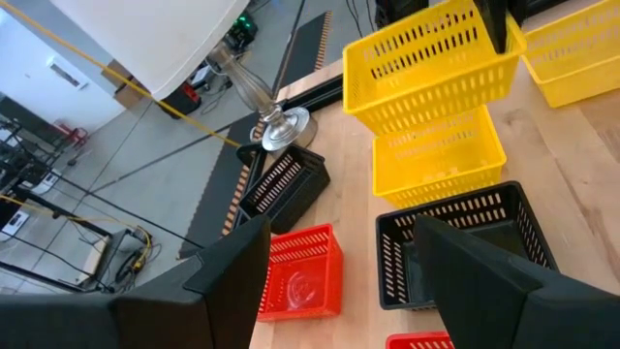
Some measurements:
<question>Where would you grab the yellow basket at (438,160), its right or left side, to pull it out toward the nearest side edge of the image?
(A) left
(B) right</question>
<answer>(B)</answer>
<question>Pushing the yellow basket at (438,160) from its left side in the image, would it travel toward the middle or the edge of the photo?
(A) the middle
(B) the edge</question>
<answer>(B)</answer>
